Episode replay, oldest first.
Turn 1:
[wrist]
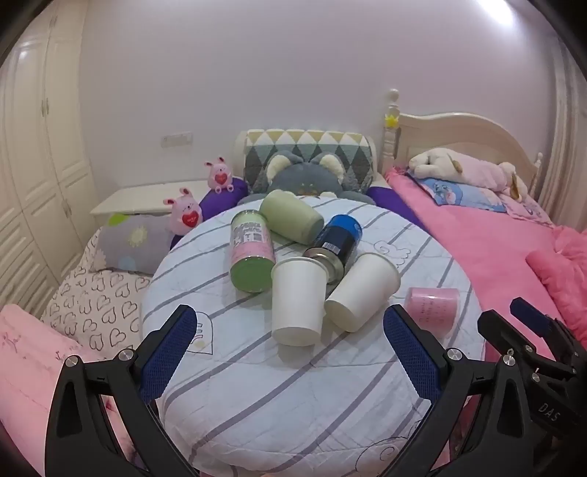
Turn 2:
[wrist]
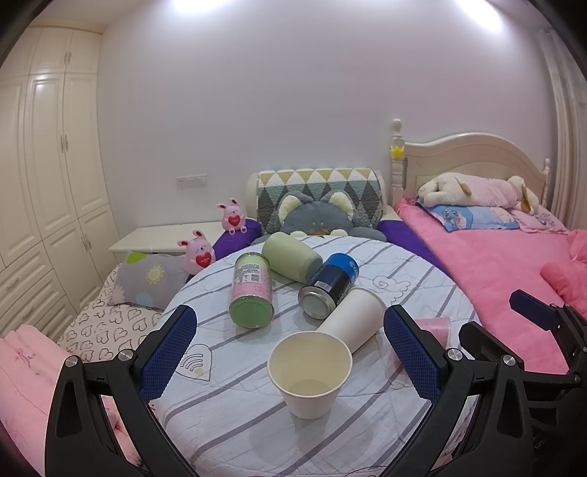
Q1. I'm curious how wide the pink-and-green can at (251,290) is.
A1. 0.060 m

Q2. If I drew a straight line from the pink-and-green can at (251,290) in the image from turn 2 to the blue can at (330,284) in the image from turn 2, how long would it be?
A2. 0.113 m

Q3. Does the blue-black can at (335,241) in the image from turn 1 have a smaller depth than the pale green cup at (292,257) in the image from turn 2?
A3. Yes

